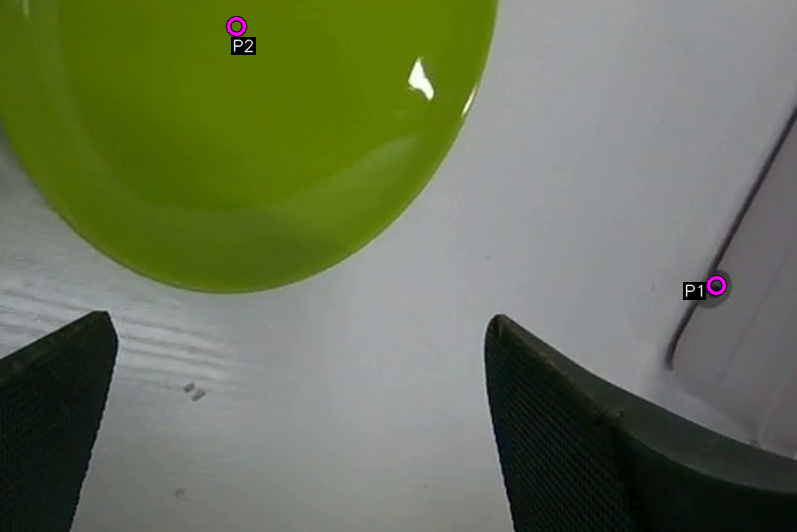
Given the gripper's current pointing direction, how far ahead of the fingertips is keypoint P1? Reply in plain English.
The forward distance from the fingertips along the gripper's axis to keypoint P1 is 7.5 inches.
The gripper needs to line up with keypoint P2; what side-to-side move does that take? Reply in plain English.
Compared with the fingertips, keypoint P2 sits off to the side by 0.7 inches left.
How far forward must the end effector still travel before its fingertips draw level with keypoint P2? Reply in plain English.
The forward offset of keypoint P2 from the gripper's fingertips along the gripper's axis is 3.1 inches.
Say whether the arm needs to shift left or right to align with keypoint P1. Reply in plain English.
To line up with keypoint P1, the gripper must shift right.
